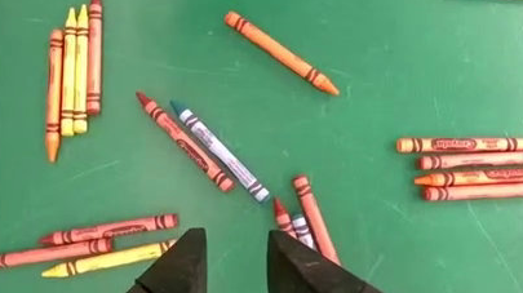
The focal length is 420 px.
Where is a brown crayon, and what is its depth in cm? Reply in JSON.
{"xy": [160, 222], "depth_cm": 26.7}
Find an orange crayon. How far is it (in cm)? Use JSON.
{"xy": [257, 36], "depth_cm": 28.5}
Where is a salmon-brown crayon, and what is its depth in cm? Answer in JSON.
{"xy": [165, 121], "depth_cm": 27.8}
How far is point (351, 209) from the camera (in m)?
0.271
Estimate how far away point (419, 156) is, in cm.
27.4
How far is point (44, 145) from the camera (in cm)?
28.4
